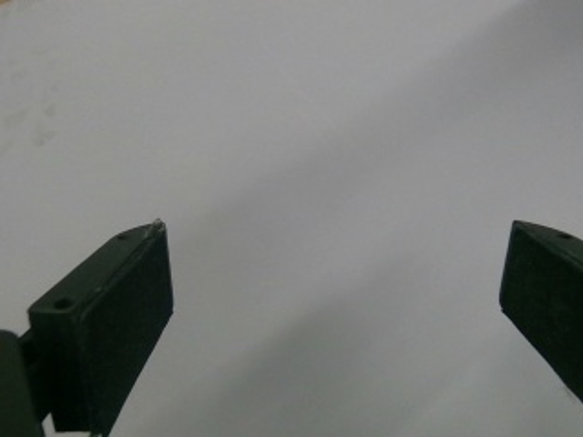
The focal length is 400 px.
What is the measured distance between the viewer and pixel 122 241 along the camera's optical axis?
87 millimetres

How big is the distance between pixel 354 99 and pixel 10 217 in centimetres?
18.1

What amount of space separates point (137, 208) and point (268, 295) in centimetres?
7.8

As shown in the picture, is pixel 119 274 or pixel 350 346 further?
pixel 350 346

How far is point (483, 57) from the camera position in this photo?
0.711ft

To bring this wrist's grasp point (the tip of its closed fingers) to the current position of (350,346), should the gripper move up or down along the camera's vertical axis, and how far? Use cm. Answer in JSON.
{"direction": "down", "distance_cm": 3.8}

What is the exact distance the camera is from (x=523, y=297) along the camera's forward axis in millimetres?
91

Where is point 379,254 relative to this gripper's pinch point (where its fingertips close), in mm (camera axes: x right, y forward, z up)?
(25, 44, -7)

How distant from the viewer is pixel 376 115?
0.201m

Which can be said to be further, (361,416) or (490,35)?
(490,35)

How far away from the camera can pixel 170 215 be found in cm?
18.0

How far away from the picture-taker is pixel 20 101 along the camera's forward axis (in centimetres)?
24.0

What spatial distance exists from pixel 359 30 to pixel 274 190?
130 mm

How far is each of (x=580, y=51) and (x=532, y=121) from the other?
6.3cm

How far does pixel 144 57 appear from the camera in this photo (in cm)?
25.2

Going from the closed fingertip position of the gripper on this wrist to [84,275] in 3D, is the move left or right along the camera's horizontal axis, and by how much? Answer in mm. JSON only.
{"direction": "left", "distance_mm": 48}

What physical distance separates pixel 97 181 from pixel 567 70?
0.814 ft

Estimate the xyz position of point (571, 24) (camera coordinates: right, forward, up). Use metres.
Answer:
(0.161, 0.224, 0.111)

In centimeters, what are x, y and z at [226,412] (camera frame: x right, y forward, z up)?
(-2.2, 13.2, -6.5)

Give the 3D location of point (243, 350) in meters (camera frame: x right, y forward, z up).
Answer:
(-0.017, 0.143, -0.048)

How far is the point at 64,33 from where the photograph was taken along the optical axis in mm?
278

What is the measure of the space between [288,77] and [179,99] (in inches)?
2.50

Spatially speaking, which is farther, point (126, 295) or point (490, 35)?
point (490, 35)

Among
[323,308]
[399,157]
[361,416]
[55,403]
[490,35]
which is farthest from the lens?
[490,35]

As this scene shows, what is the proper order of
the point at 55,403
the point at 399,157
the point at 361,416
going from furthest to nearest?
1. the point at 399,157
2. the point at 361,416
3. the point at 55,403

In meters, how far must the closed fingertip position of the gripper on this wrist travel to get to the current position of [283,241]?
0.054

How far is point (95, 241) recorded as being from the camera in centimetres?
17.7
